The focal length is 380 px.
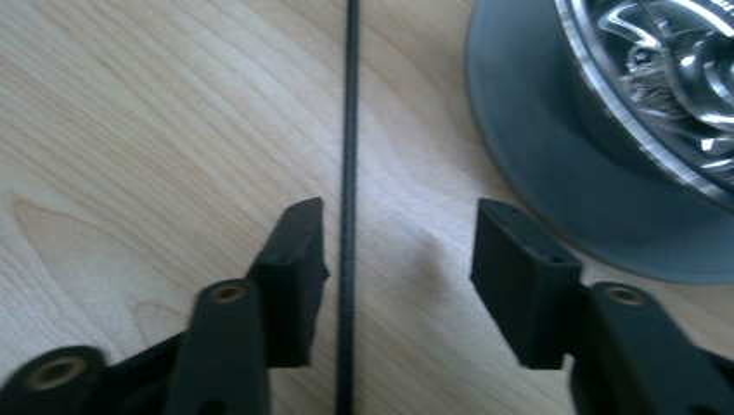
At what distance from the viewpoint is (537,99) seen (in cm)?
14.1

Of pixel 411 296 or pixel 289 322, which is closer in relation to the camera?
pixel 289 322

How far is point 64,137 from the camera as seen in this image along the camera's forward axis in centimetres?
13.4

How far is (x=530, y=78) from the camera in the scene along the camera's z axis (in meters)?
0.143

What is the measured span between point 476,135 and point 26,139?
0.533 ft

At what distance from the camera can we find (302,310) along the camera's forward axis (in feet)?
0.239

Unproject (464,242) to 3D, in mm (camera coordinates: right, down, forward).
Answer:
(35, 13, 133)

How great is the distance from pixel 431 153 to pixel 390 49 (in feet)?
0.149

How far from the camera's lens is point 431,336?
0.412 ft

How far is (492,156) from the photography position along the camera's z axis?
0.138m

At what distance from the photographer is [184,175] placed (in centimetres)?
13.3

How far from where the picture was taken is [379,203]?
0.134 metres

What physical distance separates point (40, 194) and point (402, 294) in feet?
0.425

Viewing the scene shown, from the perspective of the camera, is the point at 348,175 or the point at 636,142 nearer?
the point at 636,142

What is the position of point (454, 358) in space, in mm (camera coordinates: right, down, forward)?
(29, 50, 124)

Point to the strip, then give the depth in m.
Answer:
(348, 130), 0.138 m

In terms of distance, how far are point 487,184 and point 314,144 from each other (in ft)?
0.213

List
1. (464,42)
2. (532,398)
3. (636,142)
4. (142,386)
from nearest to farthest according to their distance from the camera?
(142,386) → (636,142) → (532,398) → (464,42)
